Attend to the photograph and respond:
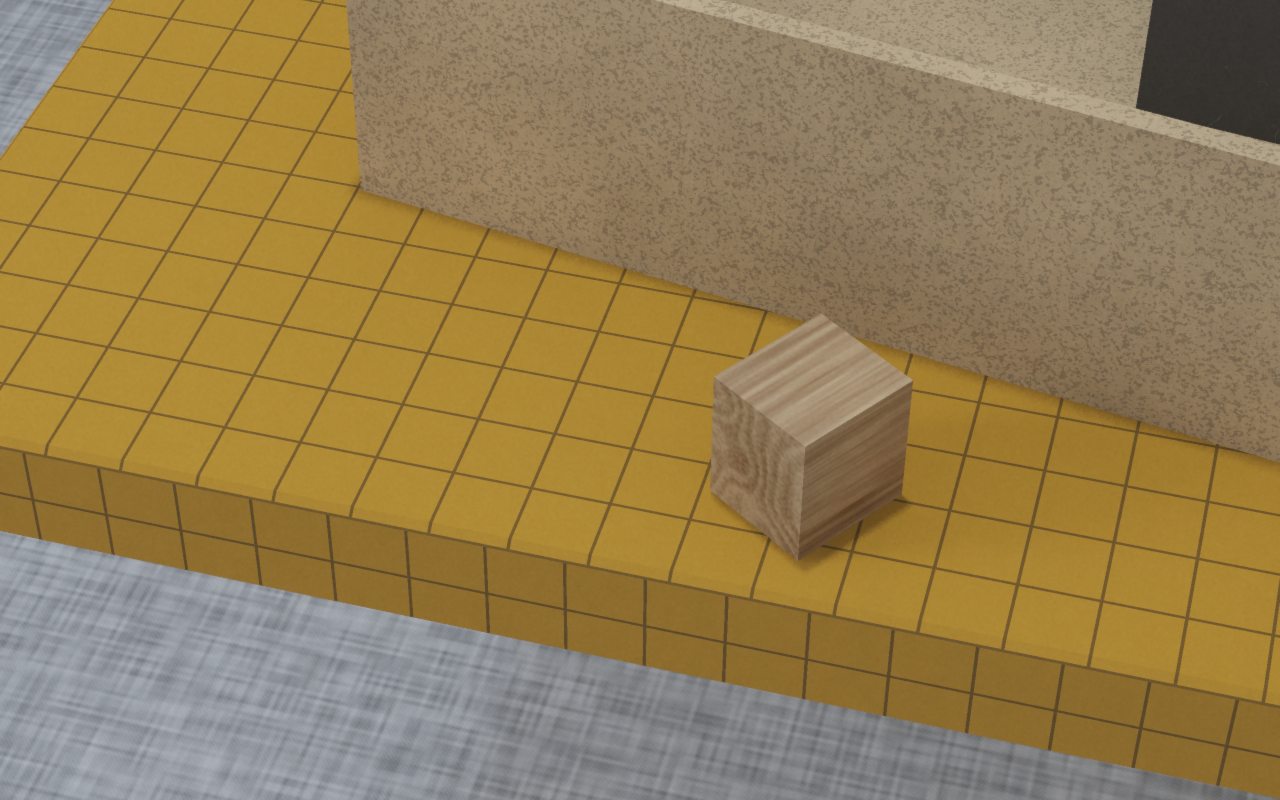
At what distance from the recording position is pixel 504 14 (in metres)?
0.60

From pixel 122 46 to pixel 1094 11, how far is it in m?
0.24

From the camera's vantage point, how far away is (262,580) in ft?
1.97

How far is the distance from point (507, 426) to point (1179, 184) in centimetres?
14.9

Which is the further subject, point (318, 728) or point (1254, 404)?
point (318, 728)

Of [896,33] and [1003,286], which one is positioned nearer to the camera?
[1003,286]

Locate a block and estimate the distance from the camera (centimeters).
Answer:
[809, 435], 54.9 centimeters

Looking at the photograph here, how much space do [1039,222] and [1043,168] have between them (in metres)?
0.01

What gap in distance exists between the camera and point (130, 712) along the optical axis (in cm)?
165.2

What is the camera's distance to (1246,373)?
57.9 cm

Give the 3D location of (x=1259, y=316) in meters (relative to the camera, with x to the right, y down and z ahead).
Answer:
(0.125, -0.017, 0.568)

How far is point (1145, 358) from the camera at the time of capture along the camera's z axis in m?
0.59

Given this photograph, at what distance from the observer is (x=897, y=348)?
61.6 cm

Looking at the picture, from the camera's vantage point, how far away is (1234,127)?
0.67 metres

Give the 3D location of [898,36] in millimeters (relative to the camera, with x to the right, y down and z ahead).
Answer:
(64, -90, 697)

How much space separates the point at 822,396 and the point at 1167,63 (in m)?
0.16

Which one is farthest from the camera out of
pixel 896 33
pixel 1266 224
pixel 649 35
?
pixel 896 33

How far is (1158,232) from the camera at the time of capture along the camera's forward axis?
0.56m
